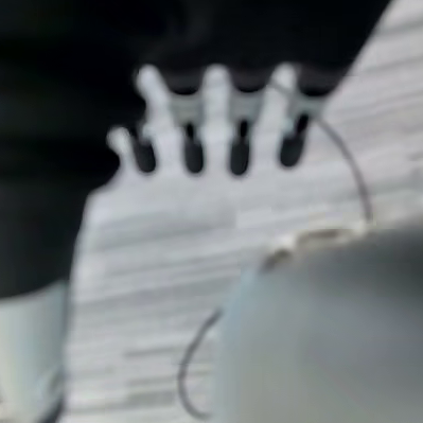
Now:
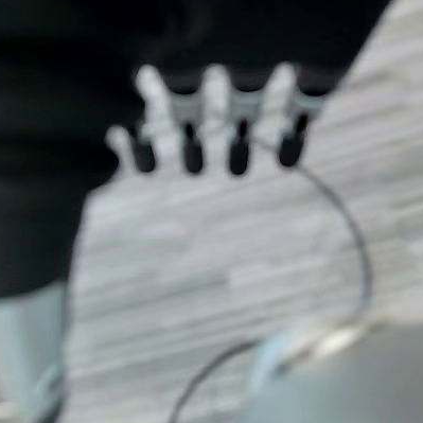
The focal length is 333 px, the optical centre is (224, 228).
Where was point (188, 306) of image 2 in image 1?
[196, 243]
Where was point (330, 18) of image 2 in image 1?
on the gripper
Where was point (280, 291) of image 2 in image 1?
[285, 234]
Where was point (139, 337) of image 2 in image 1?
[149, 268]
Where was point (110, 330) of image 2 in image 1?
[124, 259]
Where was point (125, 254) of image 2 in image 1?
[143, 193]
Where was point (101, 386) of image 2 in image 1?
[112, 308]
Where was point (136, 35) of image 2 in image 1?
on the gripper
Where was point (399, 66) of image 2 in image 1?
out of view
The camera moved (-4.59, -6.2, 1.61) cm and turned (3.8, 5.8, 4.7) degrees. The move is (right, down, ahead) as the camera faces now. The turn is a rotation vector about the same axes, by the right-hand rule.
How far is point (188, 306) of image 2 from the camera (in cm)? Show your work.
Match in image 1: (196, 243)
Lens distortion: small
Without the rotation = (196, 243) rotated by (-3.8, -5.8, -4.7) degrees = (164, 269)
Disparity in y = 269 - 306 = -37 px
Pixels from centre = 269 - 228 = 41 px
Depth = (focal length × move down - pixels from centre × move ahead) / disparity = (333 × (-6.2) - 41 × 1.61) / (-37) = (-2064.6 - 66.01) / (-37) = -2130.61 / (-37) = 57.6 cm
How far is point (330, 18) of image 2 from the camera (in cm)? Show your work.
Match in image 1: it moves with the camera, so can't triangulate
Depth by eye ≈ 7.5 cm
